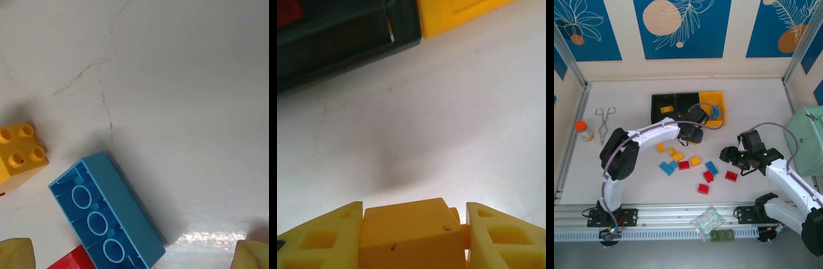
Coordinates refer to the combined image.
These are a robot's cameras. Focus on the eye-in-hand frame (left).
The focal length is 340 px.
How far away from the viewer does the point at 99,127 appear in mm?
193

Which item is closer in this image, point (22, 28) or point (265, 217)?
point (265, 217)

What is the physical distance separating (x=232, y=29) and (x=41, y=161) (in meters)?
0.135

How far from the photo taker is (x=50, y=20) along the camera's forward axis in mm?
198

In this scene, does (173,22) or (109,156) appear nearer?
(173,22)

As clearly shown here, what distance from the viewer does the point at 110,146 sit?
191 millimetres

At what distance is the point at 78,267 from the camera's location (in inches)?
6.87

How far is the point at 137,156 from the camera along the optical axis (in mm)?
183

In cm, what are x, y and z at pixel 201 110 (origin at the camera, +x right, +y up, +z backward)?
(3.2, 1.1, -16.1)

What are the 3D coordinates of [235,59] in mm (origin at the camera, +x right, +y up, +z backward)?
(44, 33, -150)

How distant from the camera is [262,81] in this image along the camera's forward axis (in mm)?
146

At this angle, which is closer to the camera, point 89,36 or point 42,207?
point 89,36

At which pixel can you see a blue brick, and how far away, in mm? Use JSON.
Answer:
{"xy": [106, 220], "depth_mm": 172}

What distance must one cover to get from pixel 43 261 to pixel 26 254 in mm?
162

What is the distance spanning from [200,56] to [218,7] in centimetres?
2.3

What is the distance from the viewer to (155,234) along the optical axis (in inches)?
7.24

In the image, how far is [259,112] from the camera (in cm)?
14.8
